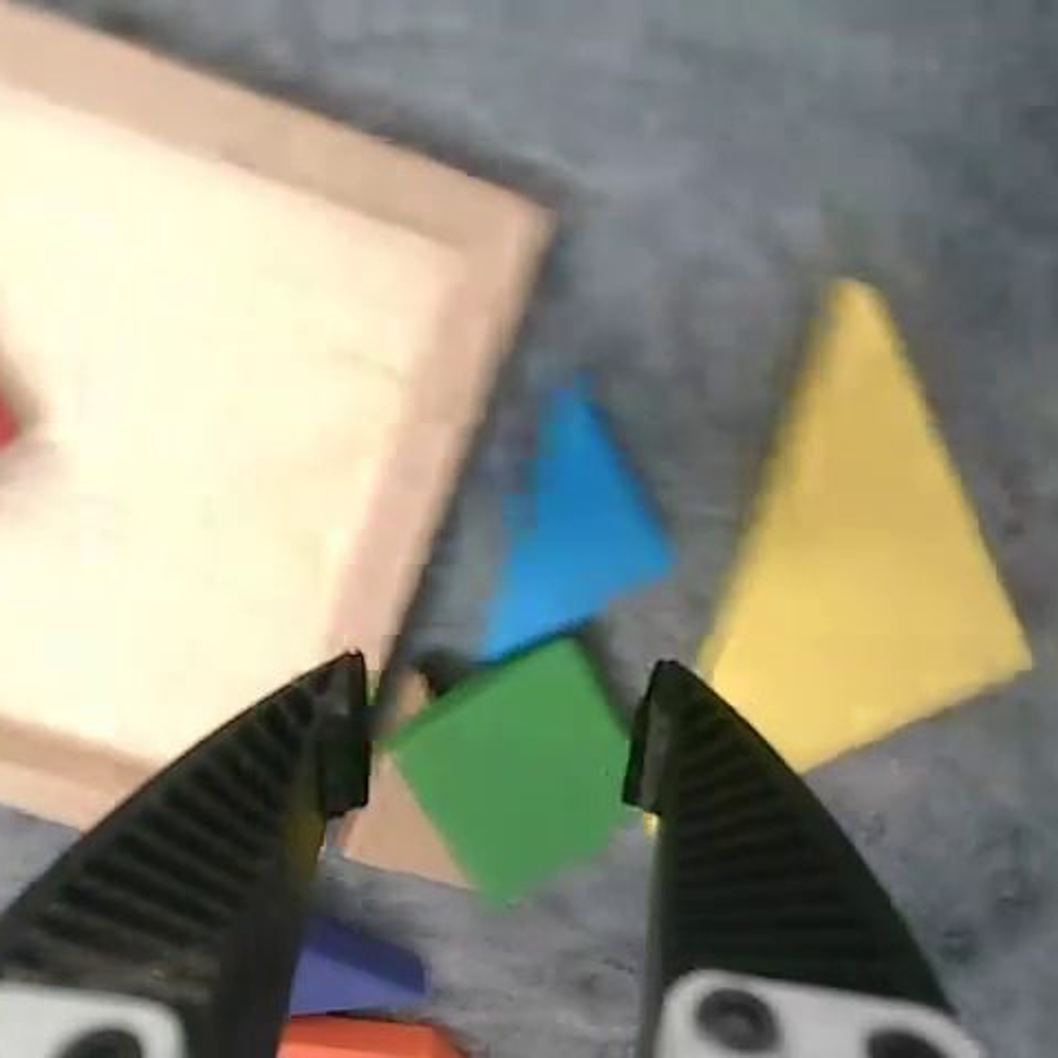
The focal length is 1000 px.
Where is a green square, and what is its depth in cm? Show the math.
Pixel: (516, 759)
Endpoints: (433, 820), (617, 720)
Size in pixels = √((617 − 433)² + (820 − 720)²) = 209 px
True size ≈ 3.5 cm
Depth = focal length × true size ÷ size in pixels = 1000 × 3.5 ÷ 209 = 16.7 cm
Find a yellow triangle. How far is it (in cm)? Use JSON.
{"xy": [865, 616], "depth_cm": 16.4}
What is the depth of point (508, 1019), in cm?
20.3
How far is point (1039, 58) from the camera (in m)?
0.135
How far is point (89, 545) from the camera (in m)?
0.165
